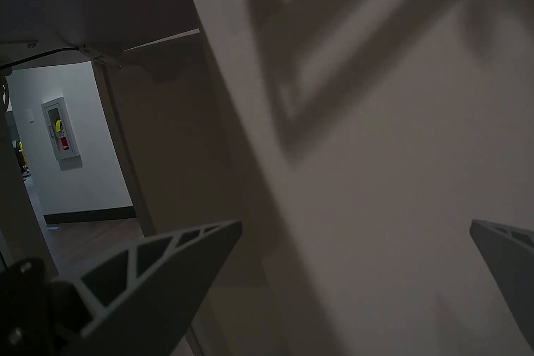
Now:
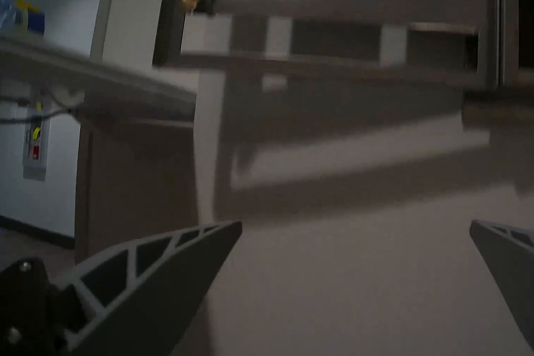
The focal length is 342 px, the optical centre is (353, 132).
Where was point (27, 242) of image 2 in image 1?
[87, 226]
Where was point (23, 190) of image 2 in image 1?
[66, 182]
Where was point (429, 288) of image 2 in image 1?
[449, 72]
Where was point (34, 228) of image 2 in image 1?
[89, 211]
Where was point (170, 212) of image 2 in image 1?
[202, 118]
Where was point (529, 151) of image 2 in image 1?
out of view
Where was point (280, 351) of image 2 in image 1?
[329, 171]
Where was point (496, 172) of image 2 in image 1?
out of view
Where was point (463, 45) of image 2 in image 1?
out of view
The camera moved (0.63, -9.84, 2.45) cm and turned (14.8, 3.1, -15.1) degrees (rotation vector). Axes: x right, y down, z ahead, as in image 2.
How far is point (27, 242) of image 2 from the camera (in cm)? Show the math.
Match in image 1: (87, 226)
Lens distortion: too large to triangulate
Depth by eye: about 243.2 cm
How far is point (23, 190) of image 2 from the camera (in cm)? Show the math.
Match in image 1: (66, 182)
Lens distortion: too large to triangulate
Depth by eye: about 255.0 cm
